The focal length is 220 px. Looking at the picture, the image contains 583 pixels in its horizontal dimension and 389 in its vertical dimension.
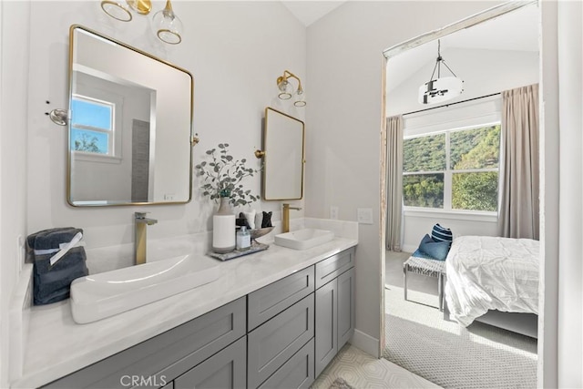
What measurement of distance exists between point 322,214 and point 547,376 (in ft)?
4.91

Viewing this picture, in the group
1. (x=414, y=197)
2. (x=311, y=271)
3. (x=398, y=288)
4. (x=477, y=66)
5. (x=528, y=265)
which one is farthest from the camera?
(x=414, y=197)

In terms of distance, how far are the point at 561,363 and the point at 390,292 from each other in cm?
215

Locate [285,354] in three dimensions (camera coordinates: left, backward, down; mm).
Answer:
(30, -1113, 823)

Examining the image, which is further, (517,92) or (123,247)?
(517,92)

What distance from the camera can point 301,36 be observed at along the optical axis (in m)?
2.11

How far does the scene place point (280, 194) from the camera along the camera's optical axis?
72.5 inches

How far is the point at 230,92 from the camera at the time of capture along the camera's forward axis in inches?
58.9

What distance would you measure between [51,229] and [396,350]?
224 cm

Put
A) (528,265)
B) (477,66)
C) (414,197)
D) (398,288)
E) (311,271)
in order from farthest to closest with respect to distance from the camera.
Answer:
(414,197) > (477,66) > (398,288) > (528,265) > (311,271)

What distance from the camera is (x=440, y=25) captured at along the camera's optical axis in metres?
1.39

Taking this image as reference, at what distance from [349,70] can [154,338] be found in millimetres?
2086

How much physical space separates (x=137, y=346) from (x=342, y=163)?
167cm

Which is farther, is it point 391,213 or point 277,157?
point 391,213

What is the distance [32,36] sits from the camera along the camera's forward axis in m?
0.81

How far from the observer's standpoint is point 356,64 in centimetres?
178

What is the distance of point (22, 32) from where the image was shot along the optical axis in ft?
2.13

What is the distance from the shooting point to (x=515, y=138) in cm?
289

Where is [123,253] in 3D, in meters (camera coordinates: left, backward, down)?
(0.79, -1.01, 0.28)

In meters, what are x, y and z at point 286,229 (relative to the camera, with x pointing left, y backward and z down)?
(0.04, -1.84, 0.29)

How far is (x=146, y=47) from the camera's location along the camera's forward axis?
111cm

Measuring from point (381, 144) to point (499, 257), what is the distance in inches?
58.4
